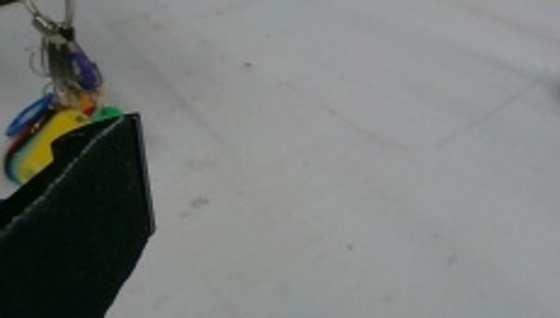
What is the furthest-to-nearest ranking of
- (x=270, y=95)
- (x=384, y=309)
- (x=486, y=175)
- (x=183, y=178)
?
1. (x=270, y=95)
2. (x=183, y=178)
3. (x=486, y=175)
4. (x=384, y=309)

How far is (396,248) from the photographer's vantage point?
23.1 cm

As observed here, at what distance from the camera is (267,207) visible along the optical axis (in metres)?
0.265

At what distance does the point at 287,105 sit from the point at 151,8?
24.4 centimetres

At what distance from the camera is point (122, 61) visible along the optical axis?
42.4 centimetres

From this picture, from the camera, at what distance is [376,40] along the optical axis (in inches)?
15.52

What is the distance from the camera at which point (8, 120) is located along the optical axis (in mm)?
374

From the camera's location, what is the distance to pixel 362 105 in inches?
12.76

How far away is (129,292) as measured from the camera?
23.8 centimetres

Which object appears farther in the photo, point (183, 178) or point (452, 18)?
point (452, 18)

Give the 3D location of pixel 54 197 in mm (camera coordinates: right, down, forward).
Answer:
(-27, 4, 68)

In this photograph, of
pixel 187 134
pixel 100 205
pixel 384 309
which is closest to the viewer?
pixel 100 205

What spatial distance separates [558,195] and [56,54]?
275 mm

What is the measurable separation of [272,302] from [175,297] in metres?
0.042

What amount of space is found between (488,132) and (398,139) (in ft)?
0.166

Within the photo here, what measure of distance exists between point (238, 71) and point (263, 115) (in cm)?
6.6

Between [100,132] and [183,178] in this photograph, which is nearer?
[100,132]

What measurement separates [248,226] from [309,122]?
0.287ft

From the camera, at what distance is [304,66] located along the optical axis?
1.232ft

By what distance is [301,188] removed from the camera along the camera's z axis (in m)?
0.273

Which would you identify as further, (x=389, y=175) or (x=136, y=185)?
(x=389, y=175)

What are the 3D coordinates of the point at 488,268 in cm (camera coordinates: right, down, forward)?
(8.6, 4.5, 21.4)

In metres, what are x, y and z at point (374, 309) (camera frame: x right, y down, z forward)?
(0.038, 0.059, 0.209)
